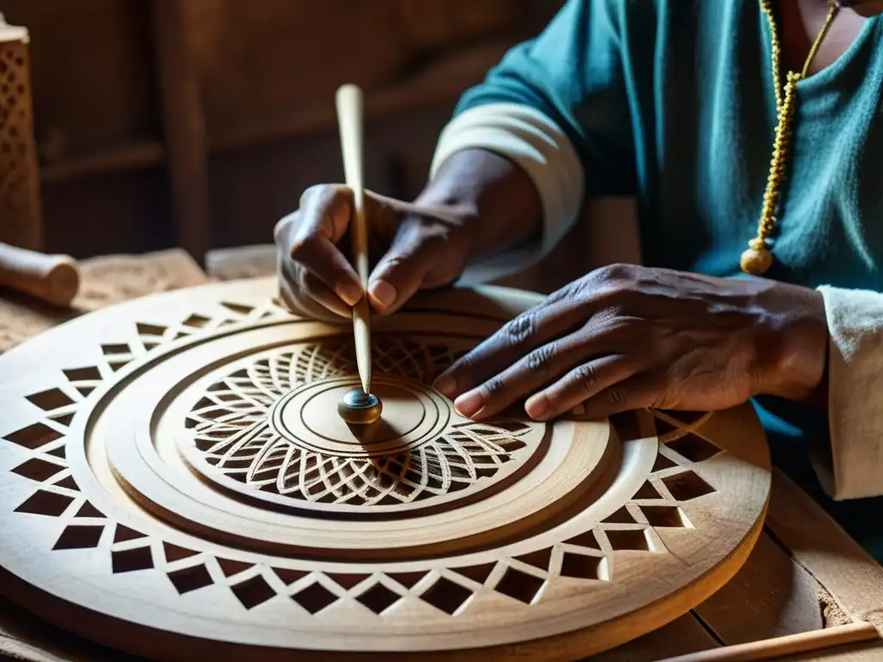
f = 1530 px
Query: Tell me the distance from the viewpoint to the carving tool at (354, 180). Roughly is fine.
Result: 77 centimetres
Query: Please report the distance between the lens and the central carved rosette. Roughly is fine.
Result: 65 centimetres
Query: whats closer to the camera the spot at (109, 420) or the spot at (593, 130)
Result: The spot at (109, 420)
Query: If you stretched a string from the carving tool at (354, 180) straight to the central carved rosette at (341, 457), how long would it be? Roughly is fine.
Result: 18 centimetres
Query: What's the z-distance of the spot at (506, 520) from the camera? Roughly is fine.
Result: 60 centimetres
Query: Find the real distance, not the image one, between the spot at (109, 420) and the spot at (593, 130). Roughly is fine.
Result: 34 centimetres
